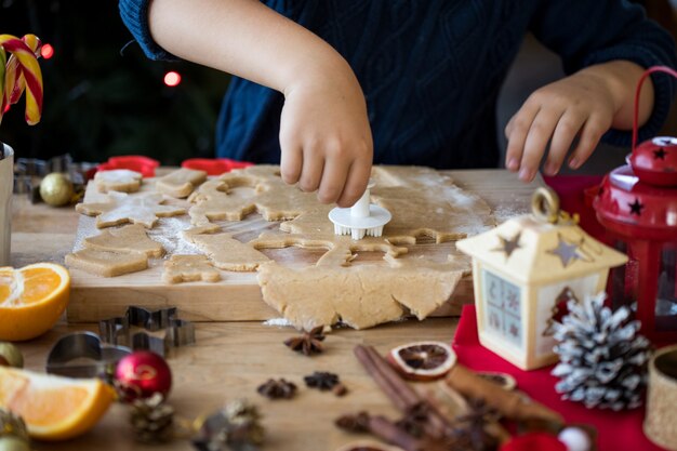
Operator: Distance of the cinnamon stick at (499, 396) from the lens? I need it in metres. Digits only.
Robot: 0.689
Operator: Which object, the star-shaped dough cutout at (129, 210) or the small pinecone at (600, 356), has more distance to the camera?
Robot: star-shaped dough cutout
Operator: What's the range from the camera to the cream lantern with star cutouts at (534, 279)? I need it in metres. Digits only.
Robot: 0.714
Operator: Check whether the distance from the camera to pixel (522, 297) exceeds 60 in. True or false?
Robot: False.
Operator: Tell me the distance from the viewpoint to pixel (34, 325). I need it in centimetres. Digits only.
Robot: 78.6
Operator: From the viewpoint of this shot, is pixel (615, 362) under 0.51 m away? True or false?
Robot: False.
